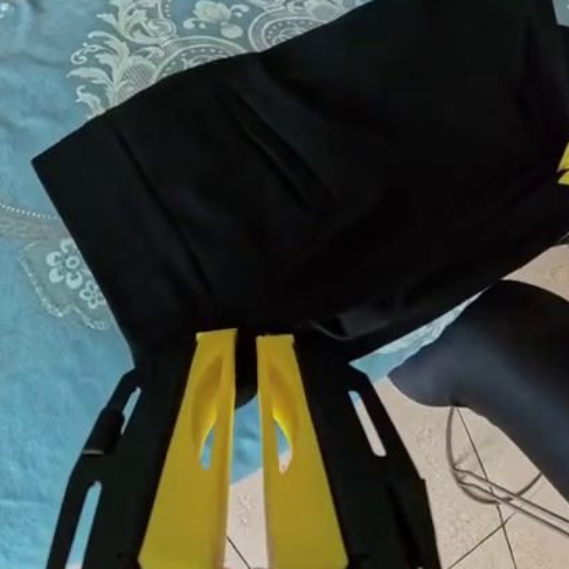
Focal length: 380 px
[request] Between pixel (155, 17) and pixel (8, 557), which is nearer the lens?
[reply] pixel (8, 557)
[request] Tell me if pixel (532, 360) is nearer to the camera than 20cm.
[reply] no
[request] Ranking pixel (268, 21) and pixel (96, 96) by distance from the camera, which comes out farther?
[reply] pixel (268, 21)
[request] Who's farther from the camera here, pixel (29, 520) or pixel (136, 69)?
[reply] pixel (136, 69)
